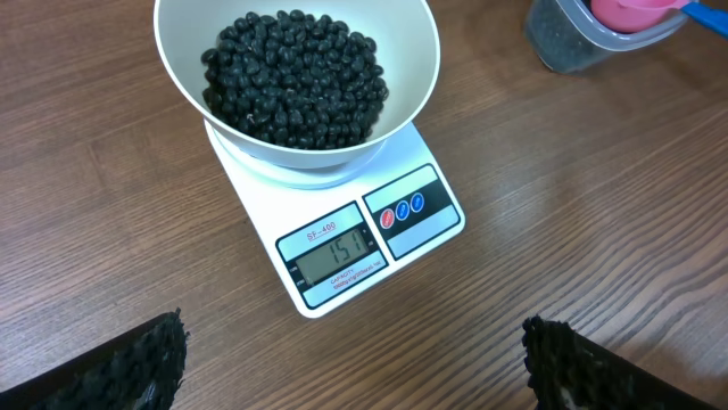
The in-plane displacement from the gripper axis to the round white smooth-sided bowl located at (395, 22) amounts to 0.9 inches right and 2.9 inches up.
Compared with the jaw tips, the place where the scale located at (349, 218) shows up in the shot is higher.
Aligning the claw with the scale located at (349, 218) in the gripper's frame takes 0.4 inches left and 2.3 inches down.
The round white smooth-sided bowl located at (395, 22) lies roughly 9.6 inches from the fingertips.
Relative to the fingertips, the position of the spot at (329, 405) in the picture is lower.
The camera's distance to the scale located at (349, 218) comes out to 10.8 inches.
